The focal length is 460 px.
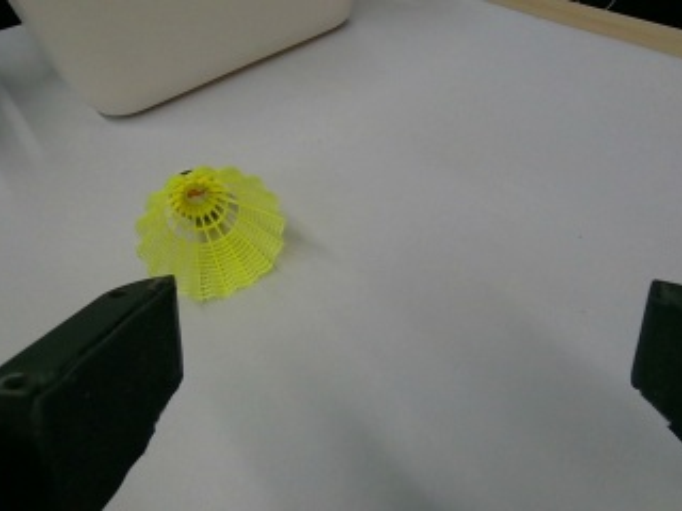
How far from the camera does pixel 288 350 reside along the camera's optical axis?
20.1 centimetres

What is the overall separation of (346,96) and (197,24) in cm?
11.7

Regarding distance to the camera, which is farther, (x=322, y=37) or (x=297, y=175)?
(x=322, y=37)

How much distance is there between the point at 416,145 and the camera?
0.287 m

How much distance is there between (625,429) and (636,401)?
0.013 meters

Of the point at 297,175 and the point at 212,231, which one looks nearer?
the point at 212,231

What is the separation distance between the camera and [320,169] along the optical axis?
0.924 feet

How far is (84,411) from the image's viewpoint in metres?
0.064

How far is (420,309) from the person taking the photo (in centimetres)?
20.5

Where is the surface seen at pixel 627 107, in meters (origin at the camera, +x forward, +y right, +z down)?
(0.286, 0.183, -0.095)

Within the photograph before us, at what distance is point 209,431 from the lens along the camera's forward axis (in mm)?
182

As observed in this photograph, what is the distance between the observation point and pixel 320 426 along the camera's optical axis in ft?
0.577

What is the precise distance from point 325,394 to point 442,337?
0.054m

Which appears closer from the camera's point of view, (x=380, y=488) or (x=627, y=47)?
(x=380, y=488)

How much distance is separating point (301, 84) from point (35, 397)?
33.4 cm

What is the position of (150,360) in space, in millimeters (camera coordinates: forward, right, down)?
(79, -32, 18)

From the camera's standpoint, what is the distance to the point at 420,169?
0.270 metres

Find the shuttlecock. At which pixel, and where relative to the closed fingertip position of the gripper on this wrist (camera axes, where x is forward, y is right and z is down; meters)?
(212, 231), offset (0.139, -0.082, -0.020)
